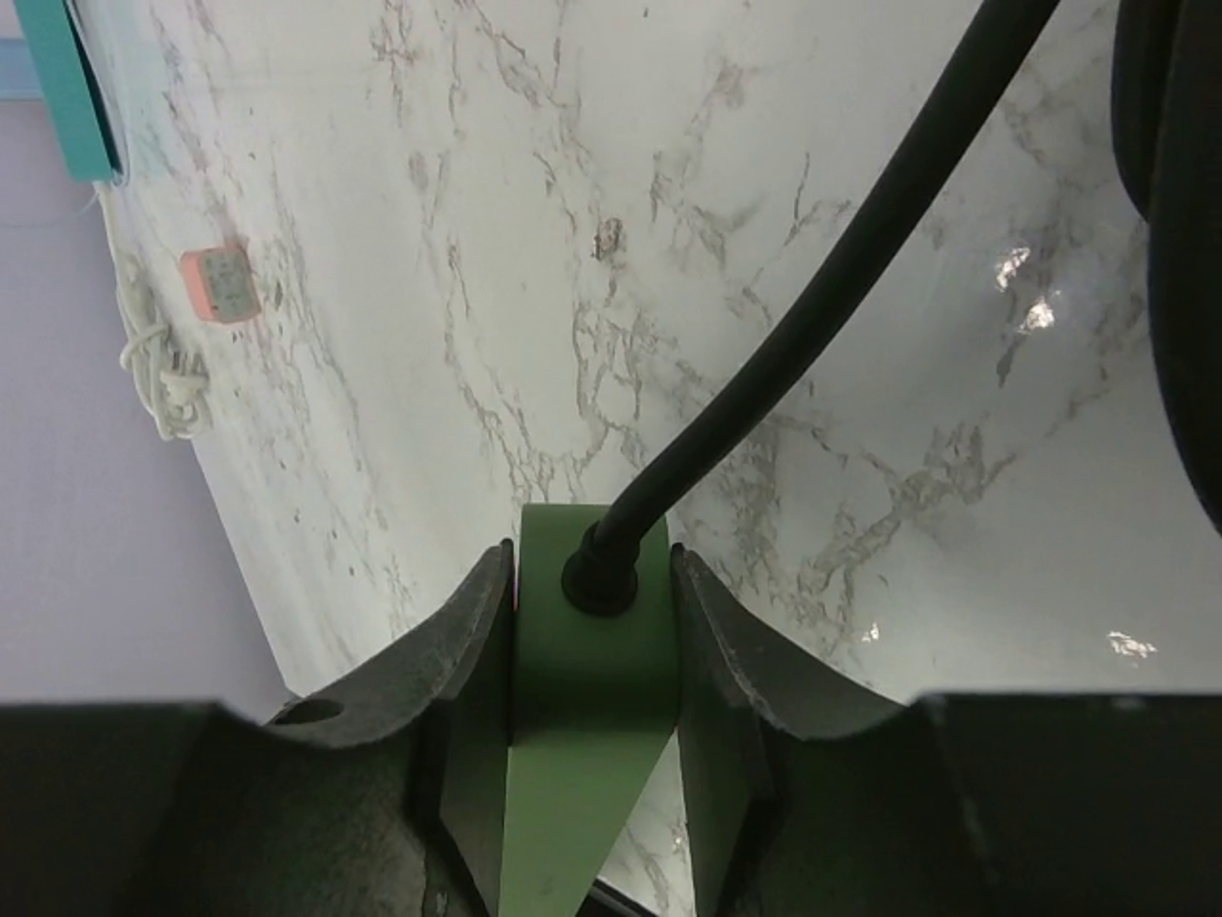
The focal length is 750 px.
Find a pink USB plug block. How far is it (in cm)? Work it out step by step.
Location: (218, 277)
Opposite edges: (210, 249), (228, 321)
Size in pixels = √((228 - 210)² + (321 - 249)²) = 74 px
Physical size ≈ 4.0 cm
Distance from the camera = focal length × physical size / size in pixels = 750 × 4.0 / 74 = 40.5 cm
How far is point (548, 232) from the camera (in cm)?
20.1
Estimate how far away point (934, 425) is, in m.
0.132
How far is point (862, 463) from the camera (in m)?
0.147
